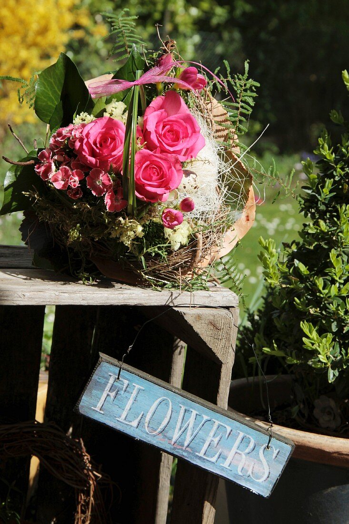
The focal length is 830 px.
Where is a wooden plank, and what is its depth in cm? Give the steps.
Location: (184, 425)
Opposite edges: (88, 383), (281, 471)
Apparent span = sqrt((281 - 88)**2 + (471 - 383)**2) = 212 px
Real span ~ 25.6 cm
Depth = focal length * real span / apparent span = 830 * 25.6 / 212 = 100.2 cm
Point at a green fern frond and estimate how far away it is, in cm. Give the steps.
Location: (240, 102)
Opposite edges: (225, 60), (242, 150)
Apparent span = sqrt((242 - 225)**2 + (150 - 60)**2) = 92 px
Real span ~ 11.7 cm
Depth = focal length * real span / apparent span = 830 * 11.7 / 92 = 105.6 cm
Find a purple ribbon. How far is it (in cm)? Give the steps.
Location: (145, 79)
Opposite edges: (88, 88), (211, 71)
Apparent span = sqrt((211 - 88)**2 + (88 - 71)**2) = 124 px
Real span ~ 14.8 cm
Depth = focal length * real span / apparent span = 830 * 14.8 / 124 = 99.1 cm
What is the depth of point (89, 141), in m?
0.955
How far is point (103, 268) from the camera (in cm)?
101.1
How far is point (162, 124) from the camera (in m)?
0.970
